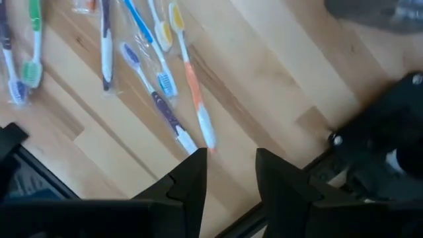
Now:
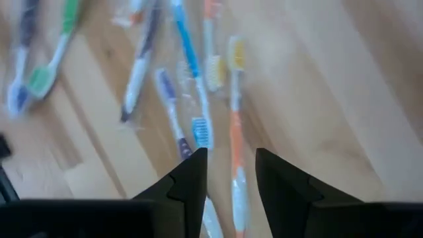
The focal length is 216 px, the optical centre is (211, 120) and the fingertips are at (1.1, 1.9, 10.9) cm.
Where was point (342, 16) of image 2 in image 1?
out of view
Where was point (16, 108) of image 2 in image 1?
[19, 100]
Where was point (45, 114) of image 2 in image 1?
[43, 98]
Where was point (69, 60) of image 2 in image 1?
[47, 52]
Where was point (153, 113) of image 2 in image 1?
[126, 77]
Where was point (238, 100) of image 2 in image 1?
[187, 53]
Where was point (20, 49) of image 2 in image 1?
[5, 53]
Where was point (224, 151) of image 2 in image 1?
[185, 93]
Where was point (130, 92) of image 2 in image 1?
[105, 66]
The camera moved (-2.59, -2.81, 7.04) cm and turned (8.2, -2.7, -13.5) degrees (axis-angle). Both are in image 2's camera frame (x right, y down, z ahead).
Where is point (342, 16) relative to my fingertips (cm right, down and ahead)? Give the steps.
Match in image 1: out of view, so can't triangulate
Estimated depth: about 18.6 cm
Right of the camera: about 11.4 cm
Down from the camera: about -9.1 cm
Offset = (right, down, depth) - fingertips = (11.4, -9.1, 18.6) - (1.1, 1.9, 10.9) = (10.3, -11.0, 7.7) cm
Between the fingers? no
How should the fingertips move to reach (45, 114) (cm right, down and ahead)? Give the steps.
Match in image 1: (43, 98)
Lens distortion: small
Without the rotation = (43, 98) rotated by (-8.2, 2.7, 13.5) degrees = (67, 93)
Shift in x = 67 - 45 = 22 px
Pixels from centre = 67 - 211 = -144 px
Depth = (focal length * move right - pixels from centre * move ahead) / shift = (216 * (-2.59) - (-144) * 7.04) / 22 = (-559.44 - (-1013.76)) / 22 = 454.32 / 22 = 20.7 cm
Right of the camera: about -16.2 cm
Down from the camera: about -0.6 cm
Offset = (right, down, depth) - fingertips = (-16.2, -0.6, 20.7) - (1.1, 1.9, 10.9) = (-17.3, -2.5, 9.8) cm
Between the fingers? no
